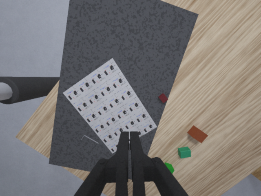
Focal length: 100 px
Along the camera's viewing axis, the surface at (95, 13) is 29 cm out.
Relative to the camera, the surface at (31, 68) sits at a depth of 88 cm.
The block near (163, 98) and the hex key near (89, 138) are 32 cm apart.
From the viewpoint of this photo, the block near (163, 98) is 34 cm away.
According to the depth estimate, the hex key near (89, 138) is 37 cm from the camera.
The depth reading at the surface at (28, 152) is 106 cm.
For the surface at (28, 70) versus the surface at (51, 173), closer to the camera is the surface at (28, 70).
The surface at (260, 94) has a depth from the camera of 36 cm.
